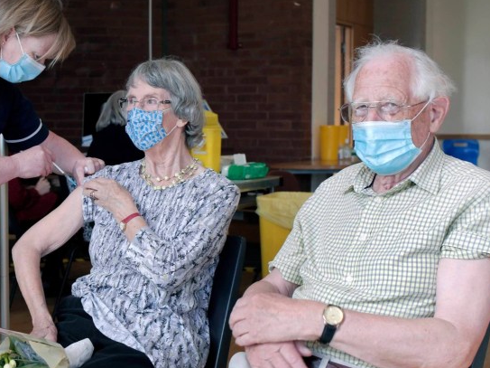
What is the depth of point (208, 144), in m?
4.184
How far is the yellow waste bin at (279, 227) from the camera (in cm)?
259.6
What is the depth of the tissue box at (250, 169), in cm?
469.5
